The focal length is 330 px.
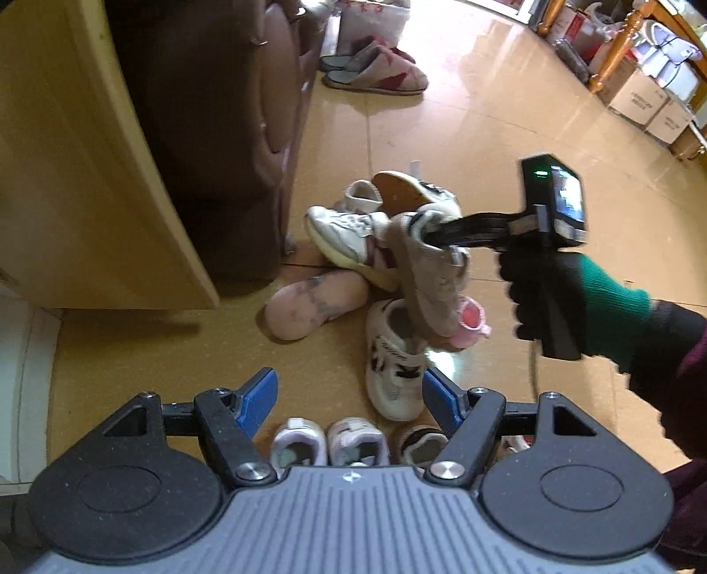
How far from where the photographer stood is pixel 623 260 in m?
0.604

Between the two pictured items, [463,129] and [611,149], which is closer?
[463,129]

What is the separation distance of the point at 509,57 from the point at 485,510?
4.925ft

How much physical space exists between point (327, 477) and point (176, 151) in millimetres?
204

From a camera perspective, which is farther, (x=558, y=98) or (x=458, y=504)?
(x=558, y=98)

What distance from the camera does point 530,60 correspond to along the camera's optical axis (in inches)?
40.33

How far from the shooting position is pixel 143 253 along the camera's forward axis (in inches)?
8.86

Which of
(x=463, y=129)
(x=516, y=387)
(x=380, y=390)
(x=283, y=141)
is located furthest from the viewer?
(x=463, y=129)

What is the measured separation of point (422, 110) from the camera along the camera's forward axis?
0.667 meters

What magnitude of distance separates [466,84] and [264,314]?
845mm

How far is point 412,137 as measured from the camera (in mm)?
618

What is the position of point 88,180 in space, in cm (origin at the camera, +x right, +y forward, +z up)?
(-15.2, 14.0, 6.6)

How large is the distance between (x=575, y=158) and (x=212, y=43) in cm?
97.7

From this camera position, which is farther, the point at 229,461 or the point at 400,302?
the point at 400,302

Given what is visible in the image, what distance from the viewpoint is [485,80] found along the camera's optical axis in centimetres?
81.0

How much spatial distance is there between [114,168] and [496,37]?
5.437 feet

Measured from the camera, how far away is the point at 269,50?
0.544ft

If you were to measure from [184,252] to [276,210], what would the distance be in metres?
0.129

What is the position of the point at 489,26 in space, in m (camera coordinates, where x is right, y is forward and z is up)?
(0.709, 1.140, 1.341)

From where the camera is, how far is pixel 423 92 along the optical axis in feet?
2.308

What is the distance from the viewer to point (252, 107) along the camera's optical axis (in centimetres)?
17.4

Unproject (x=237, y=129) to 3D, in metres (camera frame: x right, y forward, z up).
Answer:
(-0.070, 0.180, 0.103)

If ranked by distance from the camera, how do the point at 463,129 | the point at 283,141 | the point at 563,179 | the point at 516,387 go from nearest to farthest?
the point at 563,179 → the point at 283,141 → the point at 516,387 → the point at 463,129
